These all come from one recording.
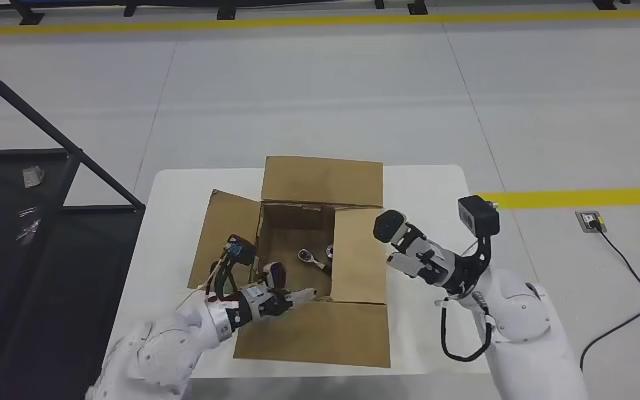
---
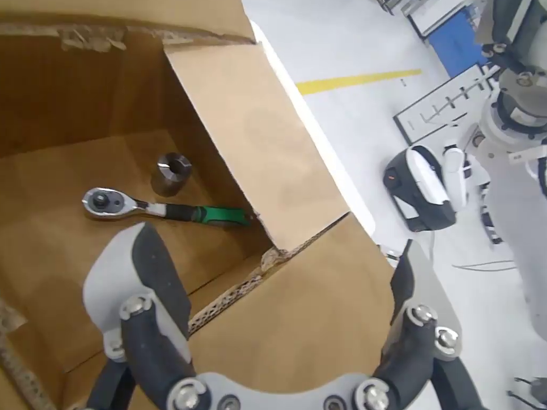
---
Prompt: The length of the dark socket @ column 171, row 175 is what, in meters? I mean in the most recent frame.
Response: Physically, the dark socket @ column 171, row 175 is about 0.057 m in length.

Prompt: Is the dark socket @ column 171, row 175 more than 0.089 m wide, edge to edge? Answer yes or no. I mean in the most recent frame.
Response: No

